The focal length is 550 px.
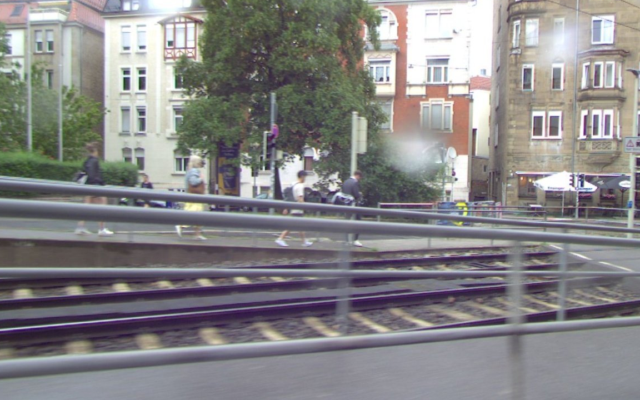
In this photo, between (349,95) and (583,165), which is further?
(583,165)

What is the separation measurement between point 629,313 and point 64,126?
89.1ft

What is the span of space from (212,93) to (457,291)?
18738mm

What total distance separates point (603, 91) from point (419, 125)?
13.4 metres

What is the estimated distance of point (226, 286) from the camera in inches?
306

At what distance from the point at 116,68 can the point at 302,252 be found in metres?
43.5

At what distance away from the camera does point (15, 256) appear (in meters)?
8.68

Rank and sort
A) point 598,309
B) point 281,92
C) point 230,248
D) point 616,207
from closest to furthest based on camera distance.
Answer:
point 598,309 < point 230,248 < point 281,92 < point 616,207

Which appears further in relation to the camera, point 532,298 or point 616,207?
point 616,207

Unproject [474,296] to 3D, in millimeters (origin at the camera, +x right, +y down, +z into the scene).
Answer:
(2309, 1380, 8175)

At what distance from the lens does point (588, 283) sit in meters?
9.55

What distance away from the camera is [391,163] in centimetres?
2365

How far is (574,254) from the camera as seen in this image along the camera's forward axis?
1280cm

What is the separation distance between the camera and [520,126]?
4211 centimetres

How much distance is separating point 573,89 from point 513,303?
3822 centimetres

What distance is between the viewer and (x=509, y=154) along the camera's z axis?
42.3m

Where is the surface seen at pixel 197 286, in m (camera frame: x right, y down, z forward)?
(-1.69, 1.14, 7.55)

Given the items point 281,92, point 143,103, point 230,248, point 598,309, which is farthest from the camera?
point 143,103

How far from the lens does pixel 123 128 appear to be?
4942 centimetres

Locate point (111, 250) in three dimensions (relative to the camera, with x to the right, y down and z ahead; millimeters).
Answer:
(-3615, 832, 9461)

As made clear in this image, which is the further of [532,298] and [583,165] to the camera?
[583,165]

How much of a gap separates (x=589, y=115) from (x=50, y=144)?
36.6 meters

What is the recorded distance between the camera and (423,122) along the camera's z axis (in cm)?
4378
